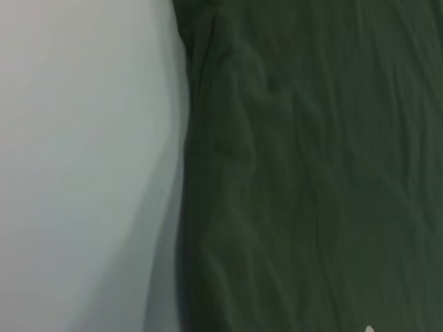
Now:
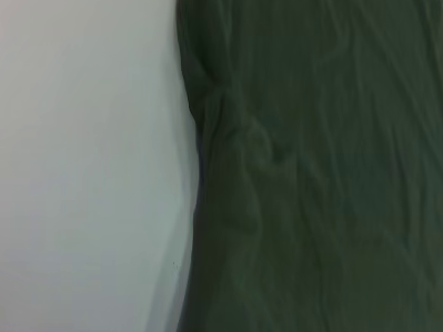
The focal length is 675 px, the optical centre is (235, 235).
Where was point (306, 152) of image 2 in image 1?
[303, 85]
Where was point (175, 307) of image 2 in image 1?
[164, 236]
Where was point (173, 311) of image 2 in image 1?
[162, 241]
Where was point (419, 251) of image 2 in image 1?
[418, 195]
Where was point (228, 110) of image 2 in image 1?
[219, 31]
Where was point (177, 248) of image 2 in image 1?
[165, 176]
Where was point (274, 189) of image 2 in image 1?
[269, 119]
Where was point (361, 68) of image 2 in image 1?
[361, 2]
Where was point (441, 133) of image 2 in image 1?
out of view
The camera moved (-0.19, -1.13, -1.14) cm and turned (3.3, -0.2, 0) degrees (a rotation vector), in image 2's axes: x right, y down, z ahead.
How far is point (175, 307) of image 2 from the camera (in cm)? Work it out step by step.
Same point in image 1: (164, 236)
Lens distortion: small
With the camera's turn undone = (164, 236) rotated by (-3.3, 0.2, 0) degrees = (166, 275)
Parallax in y = 275 - 307 = -32 px
Pixels from centre = 275 - 235 = 40 px
Depth = (focal length * move down - pixels from centre * move ahead) / parallax = (675 * (-1.13) - 40 * (-1.14)) / (-32) = (-762.75 - (-45.6)) / (-32) = -717.15 / (-32) = 22.4 cm
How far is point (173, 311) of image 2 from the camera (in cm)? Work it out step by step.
Same point in image 1: (162, 241)
Lens distortion: small
With the camera's turn undone = (162, 241) rotated by (-3.3, 0.2, 0) degrees = (164, 280)
Parallax in y = 280 - 311 = -31 px
Pixels from centre = 280 - 235 = 45 px
Depth = (focal length * move down - pixels from centre * move ahead) / parallax = (675 * (-1.13) - 45 * (-1.14)) / (-31) = (-762.75 - (-51.3)) / (-31) = -711.45 / (-31) = 23.0 cm
